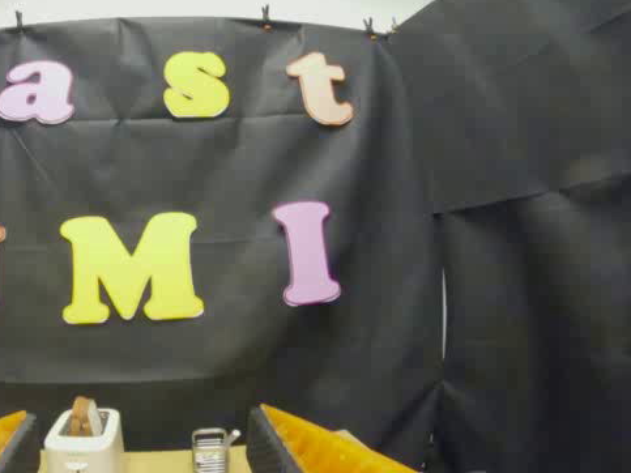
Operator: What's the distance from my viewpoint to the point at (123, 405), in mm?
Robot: 892 millimetres
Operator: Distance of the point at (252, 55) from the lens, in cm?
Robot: 121.6 centimetres
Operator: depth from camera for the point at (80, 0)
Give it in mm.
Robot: 1217 millimetres
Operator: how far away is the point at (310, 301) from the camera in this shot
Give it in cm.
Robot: 112.6 centimetres
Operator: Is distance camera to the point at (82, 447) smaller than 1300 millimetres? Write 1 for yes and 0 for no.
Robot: 1
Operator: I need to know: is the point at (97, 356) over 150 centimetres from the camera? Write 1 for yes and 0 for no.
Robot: 0
